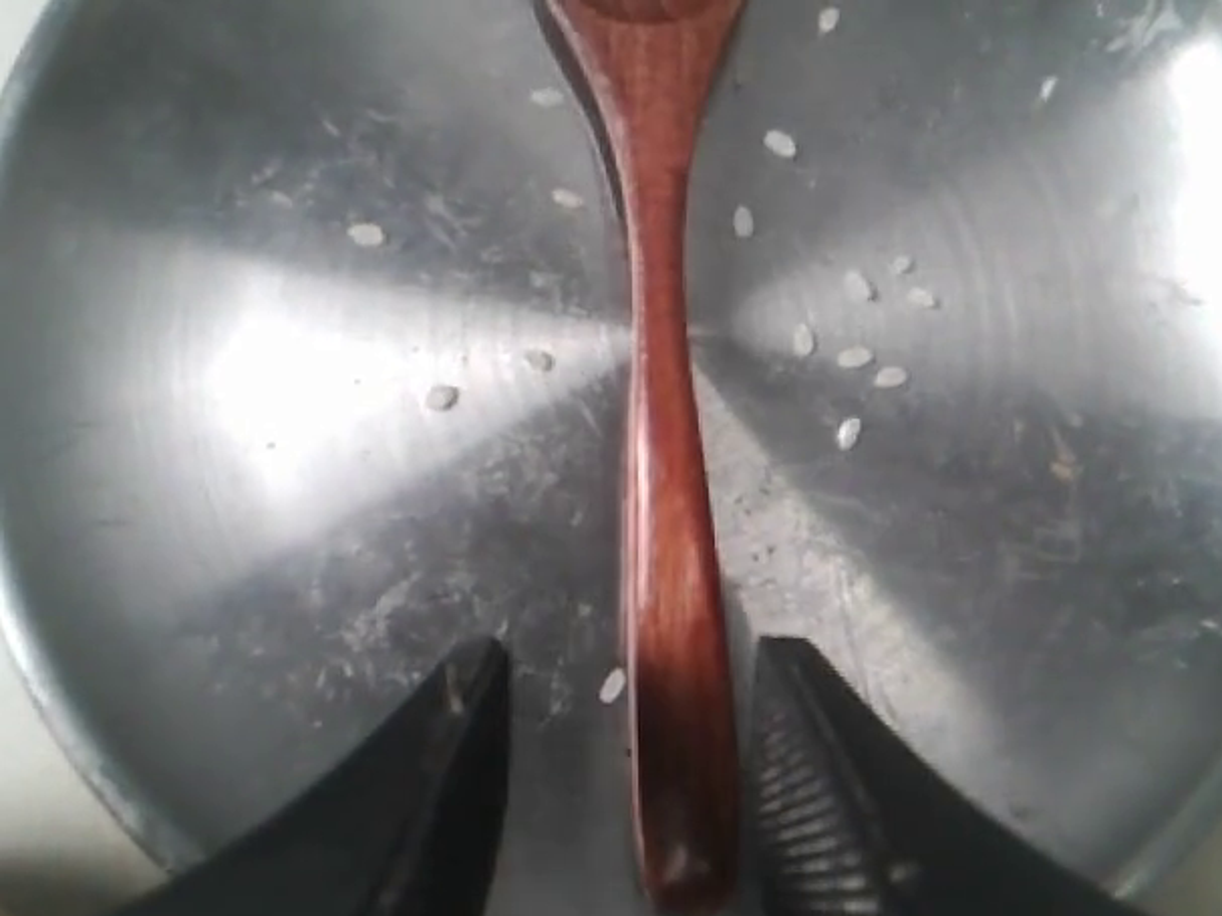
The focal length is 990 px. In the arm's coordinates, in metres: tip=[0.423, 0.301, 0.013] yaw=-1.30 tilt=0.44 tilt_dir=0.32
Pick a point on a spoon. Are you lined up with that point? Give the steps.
Spoon: pixel (647, 55)
Where the gripper would land: (636, 687)
Offset right in the image ≈ -0.001 m
Offset up in the image ≈ 0.091 m
Image right, in the arm's axes = (cos(yaw), sin(yaw)) = (cos(-1.30), sin(-1.30)) = (0.267, -0.964)
Image up, in the arm's axes = (-sin(yaw), cos(yaw)) = (0.964, 0.267)
Move = offset right × image right + offset up × image up = -0.001 × (0.267, -0.964) + 0.091 × (0.964, 0.267) = (0.087, 0.025) m
New position = tip + move = (0.423, 0.301) + (0.087, 0.025) = (0.510, 0.326) m
Distance to move = √(0.087² + 0.025²) = 0.091 m
Lined up (within 0.02 m)? 0.091 ≥ 0.02, so no
